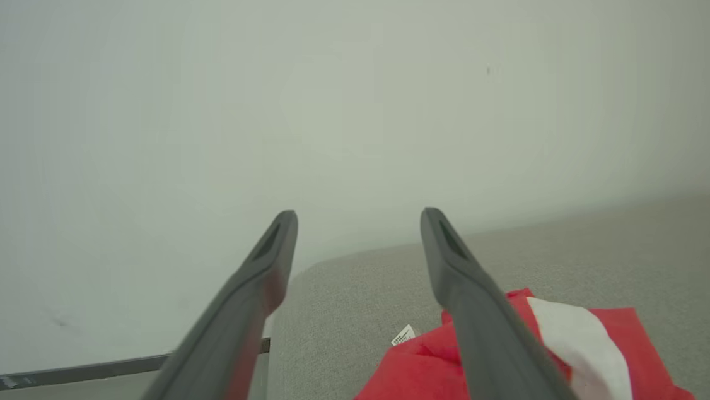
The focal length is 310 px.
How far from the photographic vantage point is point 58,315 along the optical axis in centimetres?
55.6

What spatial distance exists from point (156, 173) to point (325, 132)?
26.7cm

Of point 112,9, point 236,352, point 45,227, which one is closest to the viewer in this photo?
point 236,352

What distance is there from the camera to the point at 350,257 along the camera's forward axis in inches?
17.67

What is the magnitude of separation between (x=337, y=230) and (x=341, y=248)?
0.043m

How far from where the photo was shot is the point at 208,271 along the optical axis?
1.848 feet

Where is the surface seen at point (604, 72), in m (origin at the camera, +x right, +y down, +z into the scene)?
(0.392, -0.201, 0.494)

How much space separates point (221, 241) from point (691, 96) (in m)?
0.865

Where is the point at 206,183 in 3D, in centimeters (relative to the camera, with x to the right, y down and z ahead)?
(-23.4, -2.5, 48.3)

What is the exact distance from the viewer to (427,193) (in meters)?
0.556

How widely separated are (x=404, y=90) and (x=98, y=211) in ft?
1.690

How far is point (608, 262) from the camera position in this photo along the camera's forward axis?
0.383 meters

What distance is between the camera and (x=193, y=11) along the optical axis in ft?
1.226

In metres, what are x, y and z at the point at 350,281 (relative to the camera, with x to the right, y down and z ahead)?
(-0.004, 0.104, 0.393)

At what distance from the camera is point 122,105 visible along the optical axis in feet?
1.344

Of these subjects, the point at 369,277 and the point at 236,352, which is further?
the point at 369,277

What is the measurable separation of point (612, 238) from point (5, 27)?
2.724 ft

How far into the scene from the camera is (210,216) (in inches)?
20.14

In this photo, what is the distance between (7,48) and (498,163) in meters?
0.720

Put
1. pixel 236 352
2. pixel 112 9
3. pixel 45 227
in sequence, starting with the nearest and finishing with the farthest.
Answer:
pixel 236 352, pixel 112 9, pixel 45 227

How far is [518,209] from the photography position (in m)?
0.601

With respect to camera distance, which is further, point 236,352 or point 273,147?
point 273,147

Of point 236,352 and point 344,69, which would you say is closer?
point 236,352
